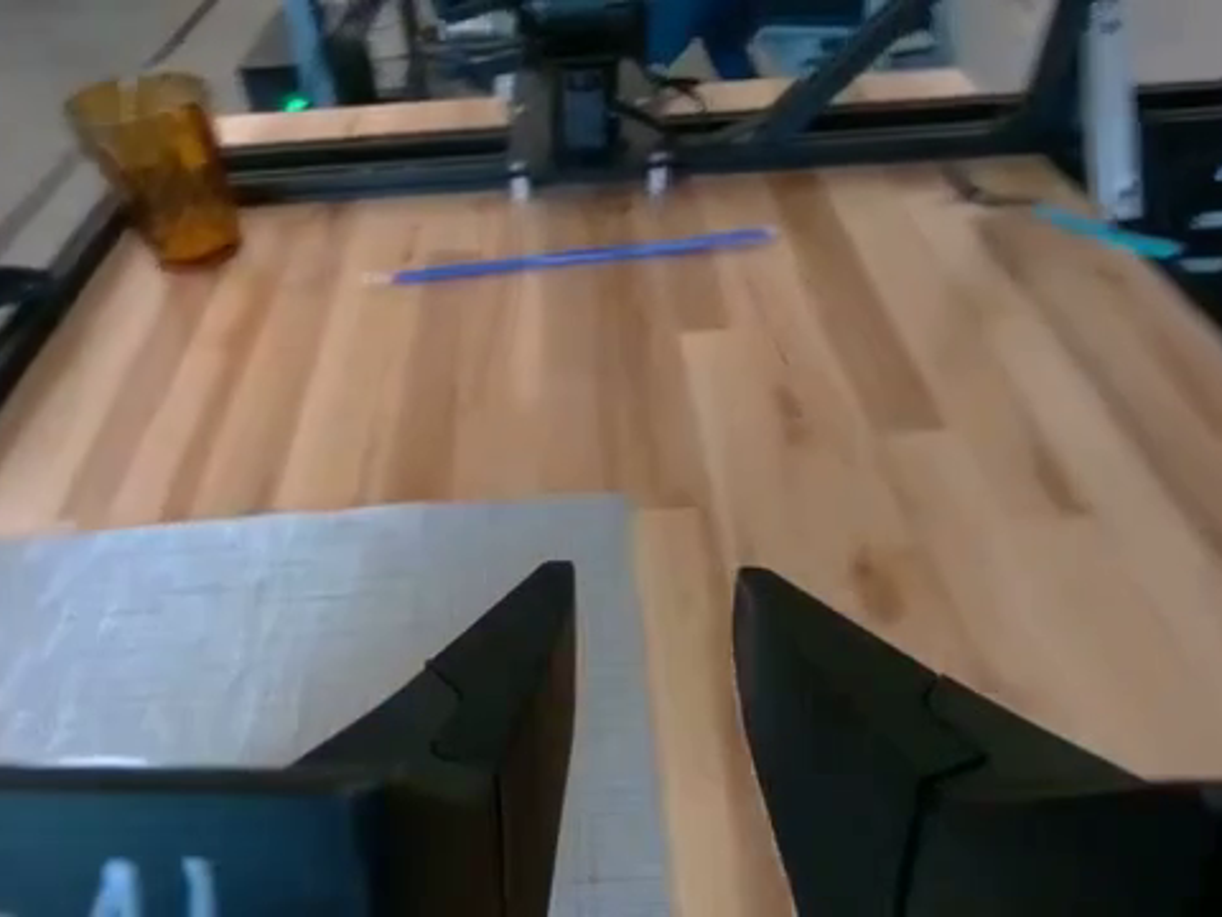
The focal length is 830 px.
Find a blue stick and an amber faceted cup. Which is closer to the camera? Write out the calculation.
Blue stick: pixel (744, 238), depth: about 60.6 cm
Amber faceted cup: pixel (143, 126), depth: about 54.3 cm
Depths: 54.3 < 60.6
Closer: amber faceted cup
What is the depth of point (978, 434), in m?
0.447
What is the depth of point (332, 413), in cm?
48.3
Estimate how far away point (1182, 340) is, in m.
0.496
